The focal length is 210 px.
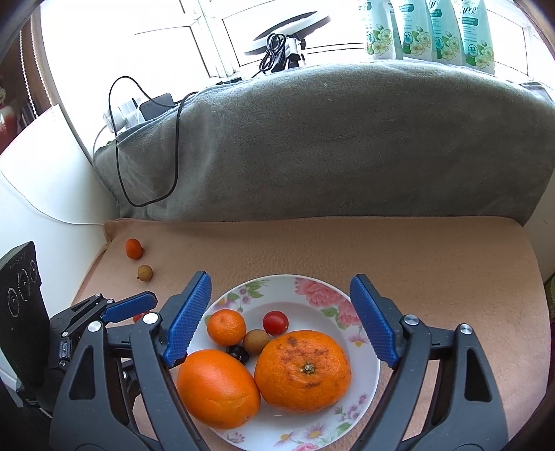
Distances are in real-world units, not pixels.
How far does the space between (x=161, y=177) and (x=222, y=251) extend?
0.150 meters

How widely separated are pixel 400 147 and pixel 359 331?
0.169 metres

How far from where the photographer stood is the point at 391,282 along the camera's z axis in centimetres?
19.5

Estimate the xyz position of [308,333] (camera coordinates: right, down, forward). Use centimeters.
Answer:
(2.2, 8.8, 14.6)

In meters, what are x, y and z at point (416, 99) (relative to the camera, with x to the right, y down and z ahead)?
(0.117, -0.102, 0.133)

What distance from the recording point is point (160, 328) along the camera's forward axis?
0.219ft

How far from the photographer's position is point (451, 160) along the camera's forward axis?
15.7 cm

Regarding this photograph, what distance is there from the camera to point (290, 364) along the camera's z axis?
122 millimetres

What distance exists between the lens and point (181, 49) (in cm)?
63.7

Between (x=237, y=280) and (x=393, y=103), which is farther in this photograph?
(x=237, y=280)

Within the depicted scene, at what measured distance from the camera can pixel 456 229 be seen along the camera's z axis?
0.197 meters

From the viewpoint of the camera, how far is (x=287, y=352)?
13.0cm

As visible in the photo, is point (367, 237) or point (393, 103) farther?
point (367, 237)

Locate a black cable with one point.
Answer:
(118,166)

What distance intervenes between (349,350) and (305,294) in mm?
71

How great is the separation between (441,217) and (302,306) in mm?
203

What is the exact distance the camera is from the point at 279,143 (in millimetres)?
198

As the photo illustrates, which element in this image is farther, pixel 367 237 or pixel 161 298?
pixel 161 298
